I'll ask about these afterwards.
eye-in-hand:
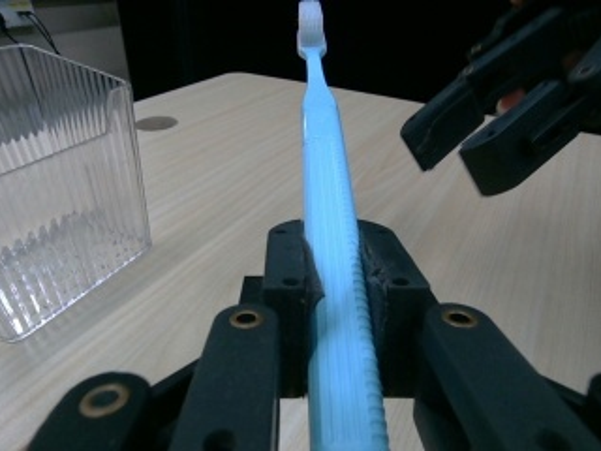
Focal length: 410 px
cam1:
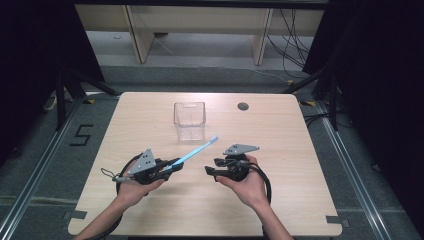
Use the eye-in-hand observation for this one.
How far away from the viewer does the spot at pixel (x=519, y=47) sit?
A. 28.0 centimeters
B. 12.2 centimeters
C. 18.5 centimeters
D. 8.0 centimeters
C. 18.5 centimeters
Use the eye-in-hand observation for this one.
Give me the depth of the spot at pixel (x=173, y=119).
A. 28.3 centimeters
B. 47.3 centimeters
B. 47.3 centimeters
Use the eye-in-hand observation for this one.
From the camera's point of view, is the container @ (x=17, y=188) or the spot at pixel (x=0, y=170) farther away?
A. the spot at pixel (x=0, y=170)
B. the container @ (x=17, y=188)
A. the spot at pixel (x=0, y=170)
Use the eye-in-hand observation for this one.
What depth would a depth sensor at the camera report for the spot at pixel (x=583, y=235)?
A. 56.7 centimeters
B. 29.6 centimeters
B. 29.6 centimeters
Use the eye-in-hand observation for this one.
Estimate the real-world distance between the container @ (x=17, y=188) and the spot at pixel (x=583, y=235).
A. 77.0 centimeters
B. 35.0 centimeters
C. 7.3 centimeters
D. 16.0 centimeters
B. 35.0 centimeters
